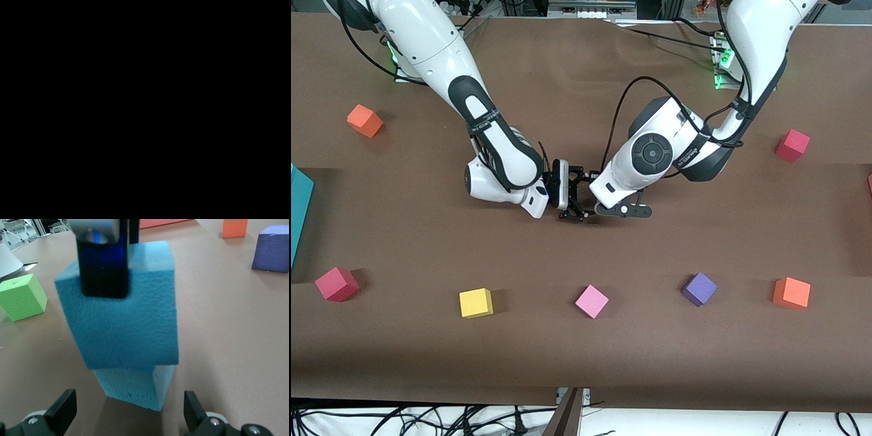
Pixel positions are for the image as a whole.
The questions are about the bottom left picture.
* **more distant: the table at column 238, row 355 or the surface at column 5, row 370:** surface at column 5, row 370
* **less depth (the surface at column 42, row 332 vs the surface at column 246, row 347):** surface at column 246, row 347
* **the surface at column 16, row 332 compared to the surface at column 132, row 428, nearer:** surface at column 132, row 428
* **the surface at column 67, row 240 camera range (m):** 0.855
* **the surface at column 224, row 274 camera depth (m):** 0.351
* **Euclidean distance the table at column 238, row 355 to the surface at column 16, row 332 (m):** 0.345
